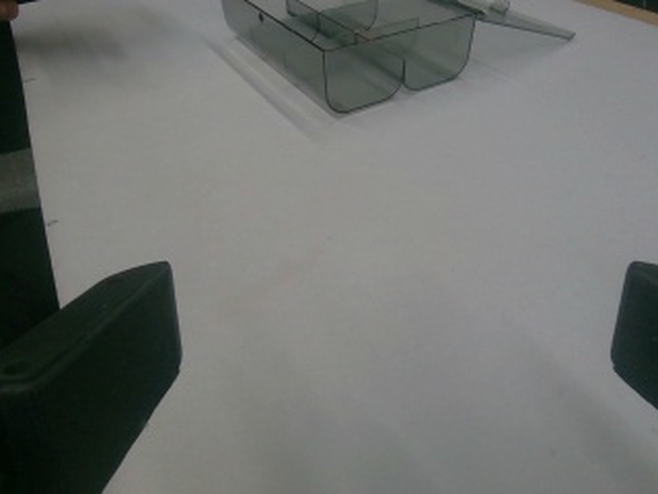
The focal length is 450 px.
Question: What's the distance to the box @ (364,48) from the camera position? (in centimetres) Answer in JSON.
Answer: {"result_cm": 27.5}

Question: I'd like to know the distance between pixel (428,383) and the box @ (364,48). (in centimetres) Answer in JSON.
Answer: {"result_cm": 20.7}

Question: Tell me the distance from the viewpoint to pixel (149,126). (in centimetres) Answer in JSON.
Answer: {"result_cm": 29.4}

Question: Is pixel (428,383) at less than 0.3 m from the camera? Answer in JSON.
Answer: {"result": true}

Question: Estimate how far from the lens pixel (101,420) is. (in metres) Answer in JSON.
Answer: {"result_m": 0.066}

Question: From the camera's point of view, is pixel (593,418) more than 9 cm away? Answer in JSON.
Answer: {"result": true}

